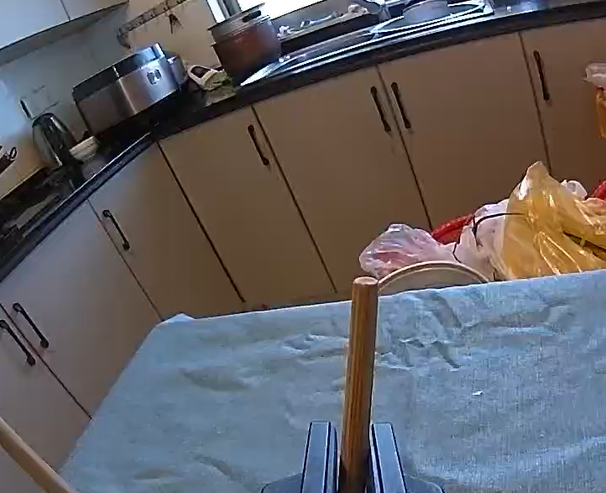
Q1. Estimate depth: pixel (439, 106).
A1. approx. 124.1 centimetres

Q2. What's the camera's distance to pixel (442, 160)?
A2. approx. 132.1 centimetres

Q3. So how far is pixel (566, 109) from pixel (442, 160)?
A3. approx. 35.7 centimetres

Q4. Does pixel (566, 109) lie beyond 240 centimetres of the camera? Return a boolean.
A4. false

